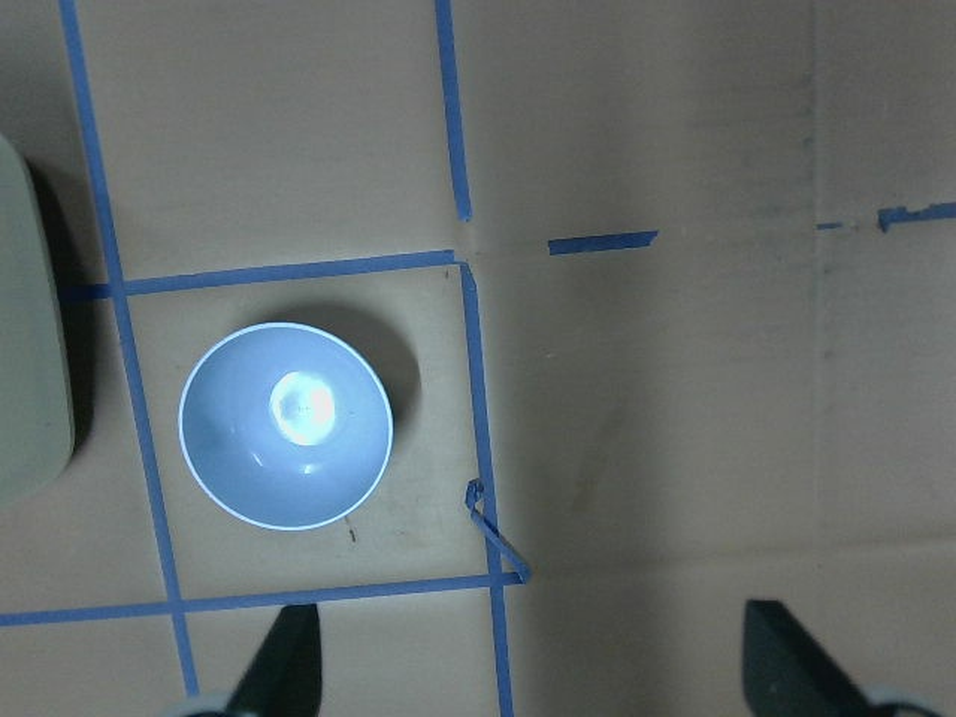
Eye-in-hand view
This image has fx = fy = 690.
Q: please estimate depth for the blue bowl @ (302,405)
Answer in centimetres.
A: roughly 49.0 cm
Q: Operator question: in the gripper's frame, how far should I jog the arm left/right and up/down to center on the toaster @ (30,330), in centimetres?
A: left by 31.0 cm / up by 4.6 cm
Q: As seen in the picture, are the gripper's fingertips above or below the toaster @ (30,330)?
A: below
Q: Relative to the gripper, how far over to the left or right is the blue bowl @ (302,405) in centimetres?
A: left by 14.0 cm
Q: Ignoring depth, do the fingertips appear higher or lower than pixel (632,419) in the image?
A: lower
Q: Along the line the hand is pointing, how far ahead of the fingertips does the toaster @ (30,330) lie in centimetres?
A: roughly 30.1 cm
